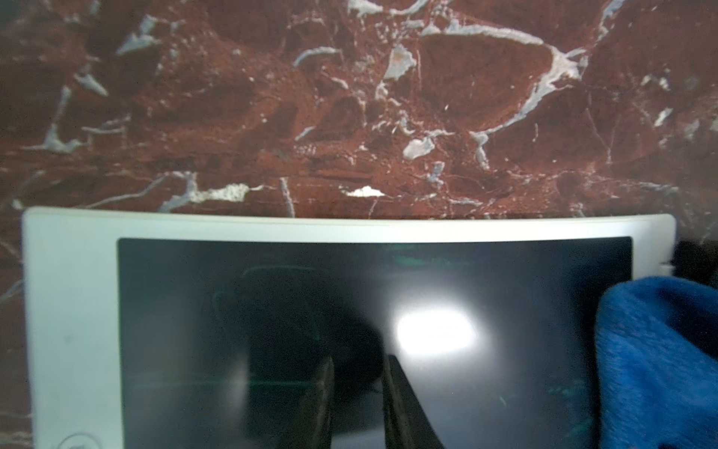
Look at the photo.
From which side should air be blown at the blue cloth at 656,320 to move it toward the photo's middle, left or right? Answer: Right.
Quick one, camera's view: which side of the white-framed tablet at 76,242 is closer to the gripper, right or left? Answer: Right.
